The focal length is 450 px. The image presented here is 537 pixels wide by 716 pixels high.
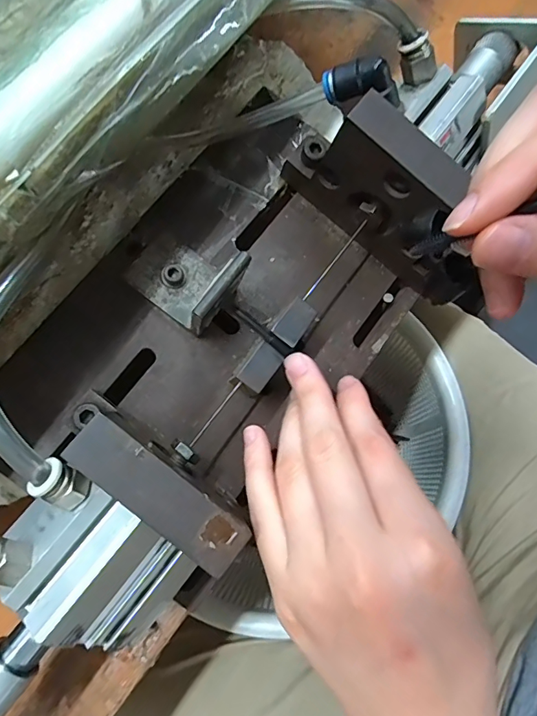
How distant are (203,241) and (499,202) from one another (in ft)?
0.505

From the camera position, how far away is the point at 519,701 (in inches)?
10.70

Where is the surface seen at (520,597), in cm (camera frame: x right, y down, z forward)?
(18.7, 17.7, 33.1)

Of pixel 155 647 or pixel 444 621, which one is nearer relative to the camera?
pixel 444 621

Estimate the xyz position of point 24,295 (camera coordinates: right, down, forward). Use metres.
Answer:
(-0.129, -0.033, 0.236)

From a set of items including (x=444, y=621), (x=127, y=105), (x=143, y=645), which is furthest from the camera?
(x=143, y=645)

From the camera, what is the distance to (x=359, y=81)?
0.197m

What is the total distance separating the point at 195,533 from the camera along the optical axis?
15.6cm

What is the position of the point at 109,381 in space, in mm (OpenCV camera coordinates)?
(-80, 12, 223)

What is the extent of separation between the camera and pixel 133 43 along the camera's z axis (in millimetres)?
160

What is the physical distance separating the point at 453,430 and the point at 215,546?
13.28 inches

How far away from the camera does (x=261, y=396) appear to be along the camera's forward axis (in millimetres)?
239

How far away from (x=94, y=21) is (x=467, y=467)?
0.418m

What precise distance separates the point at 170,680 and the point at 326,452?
1.106 ft

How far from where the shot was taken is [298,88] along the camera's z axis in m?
0.286

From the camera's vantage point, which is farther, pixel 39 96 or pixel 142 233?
pixel 142 233

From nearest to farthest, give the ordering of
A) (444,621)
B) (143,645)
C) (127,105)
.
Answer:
(444,621), (127,105), (143,645)

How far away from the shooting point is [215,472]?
0.228m

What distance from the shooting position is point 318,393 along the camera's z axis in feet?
0.614

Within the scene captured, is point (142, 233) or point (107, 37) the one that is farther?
point (142, 233)

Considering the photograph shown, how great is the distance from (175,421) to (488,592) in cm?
29.7

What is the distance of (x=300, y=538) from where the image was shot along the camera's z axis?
159 millimetres

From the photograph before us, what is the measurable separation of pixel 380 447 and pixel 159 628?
0.160 meters
